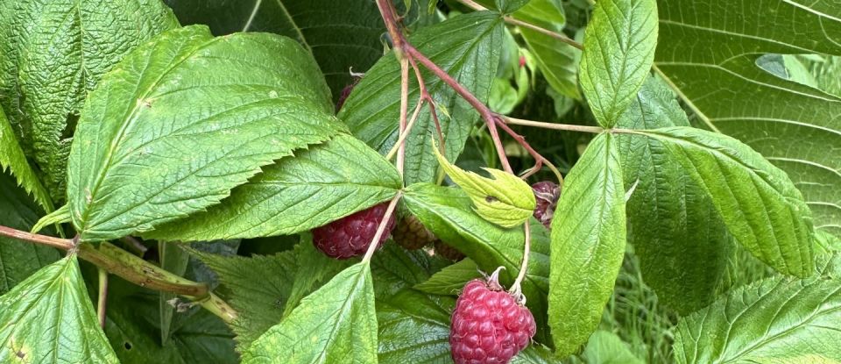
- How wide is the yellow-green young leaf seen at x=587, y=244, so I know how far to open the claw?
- 1.7 cm
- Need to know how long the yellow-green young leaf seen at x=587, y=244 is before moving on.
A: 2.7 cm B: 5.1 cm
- B: 5.1 cm
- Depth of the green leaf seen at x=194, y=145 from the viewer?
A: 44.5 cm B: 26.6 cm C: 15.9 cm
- B: 26.6 cm
